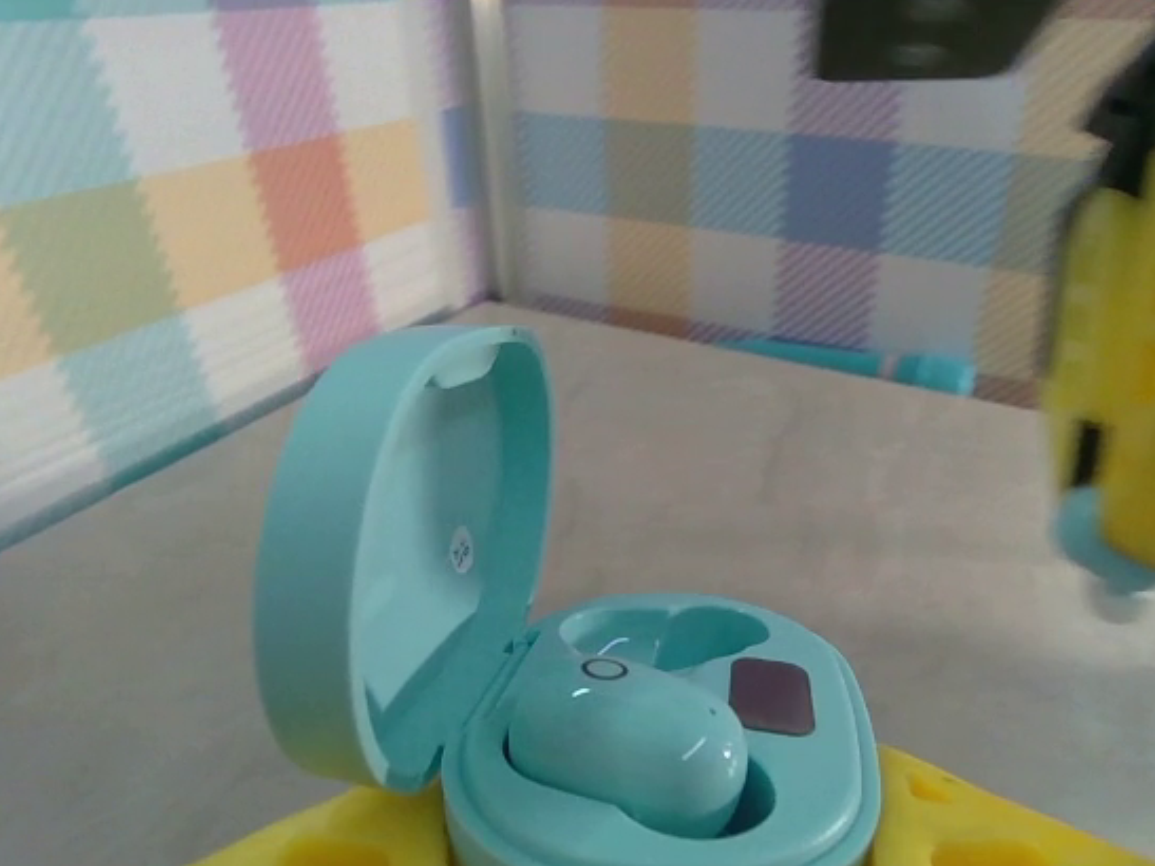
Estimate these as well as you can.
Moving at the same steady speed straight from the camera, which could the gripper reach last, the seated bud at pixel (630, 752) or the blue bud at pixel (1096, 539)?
the blue bud

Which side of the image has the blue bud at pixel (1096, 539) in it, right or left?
right

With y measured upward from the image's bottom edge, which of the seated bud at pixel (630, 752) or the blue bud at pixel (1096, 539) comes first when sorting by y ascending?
the seated bud

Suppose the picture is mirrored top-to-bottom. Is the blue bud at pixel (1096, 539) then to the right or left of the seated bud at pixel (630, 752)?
right

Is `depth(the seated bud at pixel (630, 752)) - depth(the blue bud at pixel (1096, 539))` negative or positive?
negative

